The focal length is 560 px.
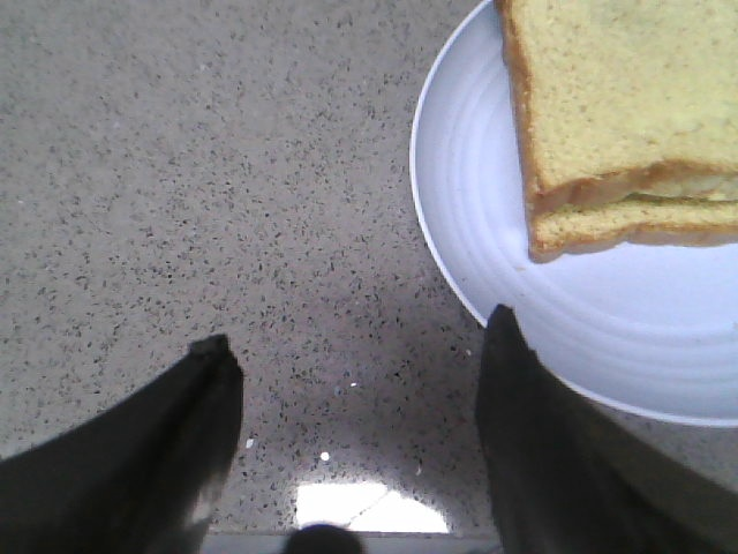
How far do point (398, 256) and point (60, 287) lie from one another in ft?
0.604

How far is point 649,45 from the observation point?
0.223 meters

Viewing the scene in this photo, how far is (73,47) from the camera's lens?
36.2cm

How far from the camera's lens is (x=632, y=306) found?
25.0 centimetres

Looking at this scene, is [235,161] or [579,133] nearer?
[579,133]

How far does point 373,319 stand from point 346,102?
0.122 meters

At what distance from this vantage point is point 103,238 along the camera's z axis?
312 millimetres

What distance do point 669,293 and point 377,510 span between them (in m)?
0.157

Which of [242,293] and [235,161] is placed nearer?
[242,293]

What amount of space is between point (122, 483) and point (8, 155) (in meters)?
0.343

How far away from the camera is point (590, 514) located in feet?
0.240

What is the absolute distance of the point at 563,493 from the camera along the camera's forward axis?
80 millimetres

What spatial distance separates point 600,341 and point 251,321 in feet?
0.531

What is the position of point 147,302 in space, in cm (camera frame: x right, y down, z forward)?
(-11.6, 2.7, 29.5)

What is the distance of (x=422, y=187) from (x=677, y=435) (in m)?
0.149

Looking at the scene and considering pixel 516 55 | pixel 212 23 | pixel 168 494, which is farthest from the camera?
pixel 212 23

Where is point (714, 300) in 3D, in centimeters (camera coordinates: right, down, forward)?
(14.8, 2.1, 24.5)

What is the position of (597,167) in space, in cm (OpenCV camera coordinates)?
(8.2, -3.0, 20.4)

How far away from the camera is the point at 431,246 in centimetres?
24.3

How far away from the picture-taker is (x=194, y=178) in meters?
0.313

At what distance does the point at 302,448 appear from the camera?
0.844 ft

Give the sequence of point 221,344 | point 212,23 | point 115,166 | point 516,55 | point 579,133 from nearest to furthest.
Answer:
point 221,344
point 579,133
point 516,55
point 115,166
point 212,23

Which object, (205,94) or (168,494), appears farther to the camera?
(205,94)
